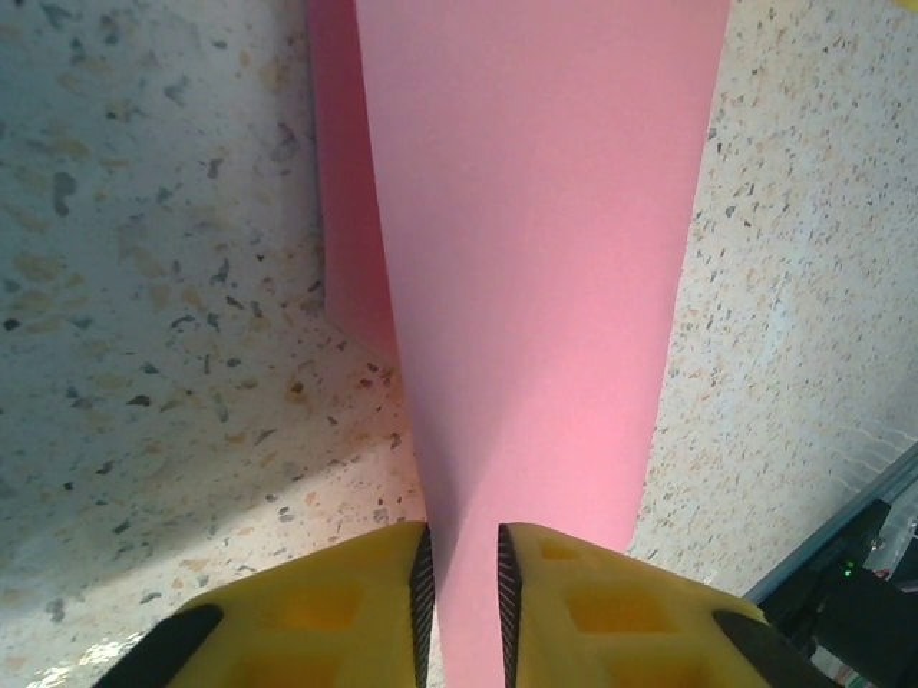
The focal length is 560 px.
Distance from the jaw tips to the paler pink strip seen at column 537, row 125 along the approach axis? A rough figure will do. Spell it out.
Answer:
Four centimetres
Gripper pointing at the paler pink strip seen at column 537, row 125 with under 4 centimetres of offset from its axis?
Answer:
Nope
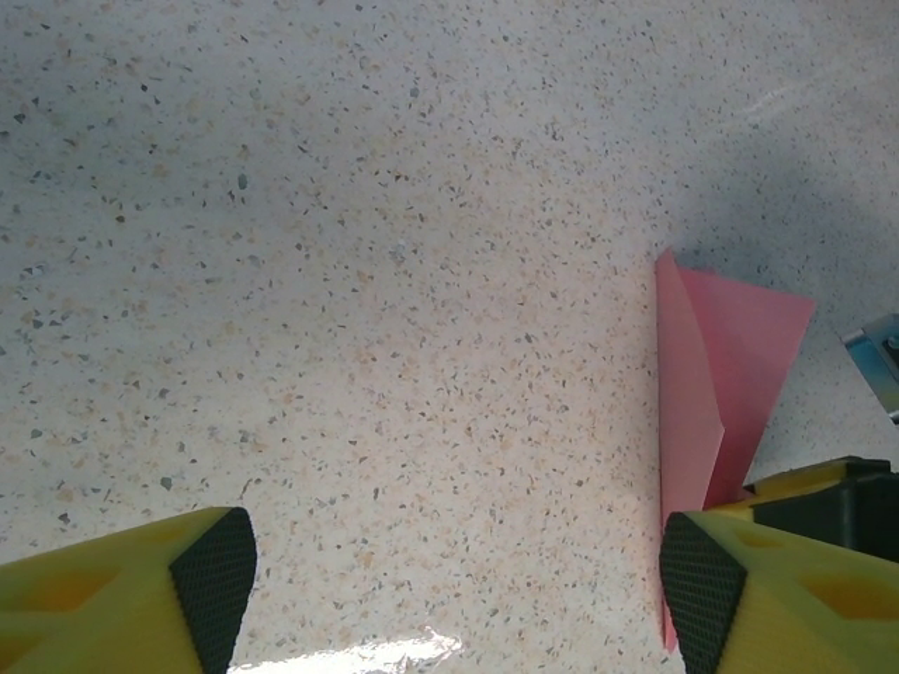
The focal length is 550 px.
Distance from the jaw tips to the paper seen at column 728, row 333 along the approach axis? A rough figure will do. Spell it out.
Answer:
Twenty centimetres
